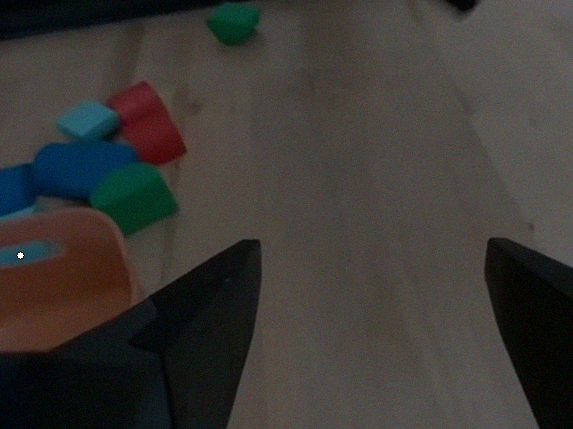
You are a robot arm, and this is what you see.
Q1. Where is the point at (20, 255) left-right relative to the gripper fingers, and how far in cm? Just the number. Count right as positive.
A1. -14.7

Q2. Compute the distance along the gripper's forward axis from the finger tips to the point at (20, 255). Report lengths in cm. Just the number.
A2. 8.0

